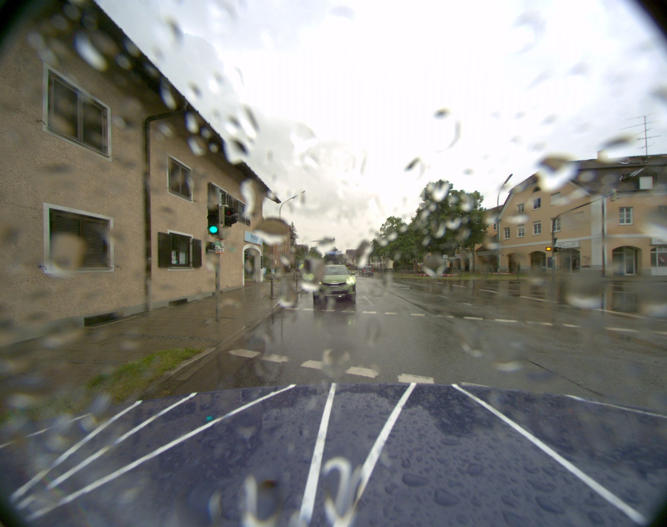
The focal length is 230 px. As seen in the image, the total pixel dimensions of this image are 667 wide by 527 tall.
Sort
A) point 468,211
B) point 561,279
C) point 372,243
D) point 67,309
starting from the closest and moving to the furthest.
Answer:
point 67,309
point 561,279
point 468,211
point 372,243

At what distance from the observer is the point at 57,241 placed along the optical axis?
4.99 metres

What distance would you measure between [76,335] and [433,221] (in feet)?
111

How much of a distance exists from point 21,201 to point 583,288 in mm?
36681

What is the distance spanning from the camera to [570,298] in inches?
1039

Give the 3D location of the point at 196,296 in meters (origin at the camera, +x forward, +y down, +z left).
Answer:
(9.63, 1.22, 5.70)

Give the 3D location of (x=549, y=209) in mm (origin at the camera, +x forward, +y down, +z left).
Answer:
(27048, -6548, -24835)

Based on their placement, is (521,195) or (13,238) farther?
(521,195)

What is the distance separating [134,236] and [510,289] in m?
39.9

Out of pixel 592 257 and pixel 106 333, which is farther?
pixel 592 257

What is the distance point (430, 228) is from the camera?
3054 cm

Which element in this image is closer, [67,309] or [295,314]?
[67,309]

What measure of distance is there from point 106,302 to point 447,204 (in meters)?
34.5

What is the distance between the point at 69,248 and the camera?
5219mm

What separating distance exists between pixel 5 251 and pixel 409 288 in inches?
607

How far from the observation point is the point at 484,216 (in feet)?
96.2

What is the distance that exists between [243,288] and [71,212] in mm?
9376

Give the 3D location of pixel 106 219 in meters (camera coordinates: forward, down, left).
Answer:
(5.98, -1.19, 5.84)

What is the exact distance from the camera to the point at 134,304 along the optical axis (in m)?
6.77

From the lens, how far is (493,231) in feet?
131

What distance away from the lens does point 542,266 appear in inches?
1188

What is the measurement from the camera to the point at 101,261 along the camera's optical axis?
5.86 metres

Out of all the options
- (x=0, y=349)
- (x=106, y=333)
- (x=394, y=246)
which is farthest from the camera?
(x=394, y=246)
